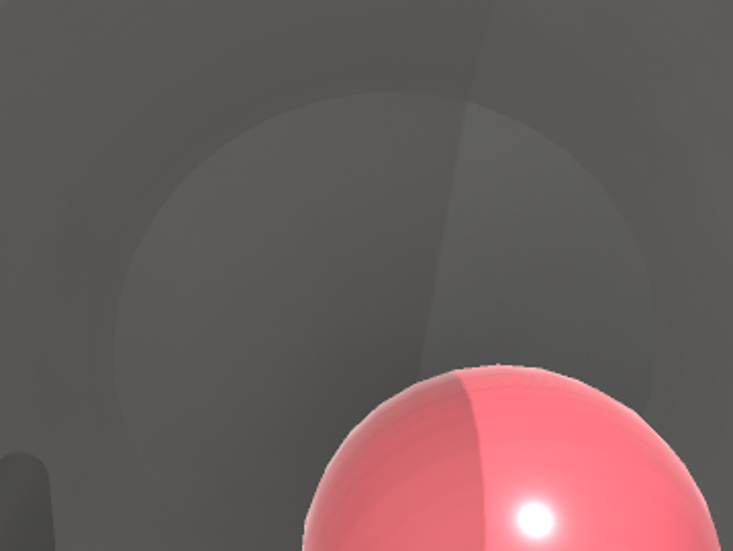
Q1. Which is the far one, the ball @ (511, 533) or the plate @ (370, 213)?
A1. the plate

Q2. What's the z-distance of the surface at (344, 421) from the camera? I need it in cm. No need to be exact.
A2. ~17cm

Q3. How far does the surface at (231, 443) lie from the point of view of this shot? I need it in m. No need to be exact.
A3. ~0.17m

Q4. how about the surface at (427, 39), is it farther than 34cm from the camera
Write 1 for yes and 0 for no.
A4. 0

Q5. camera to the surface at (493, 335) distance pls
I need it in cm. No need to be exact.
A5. ~17cm

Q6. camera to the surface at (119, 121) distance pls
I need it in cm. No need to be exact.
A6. ~14cm

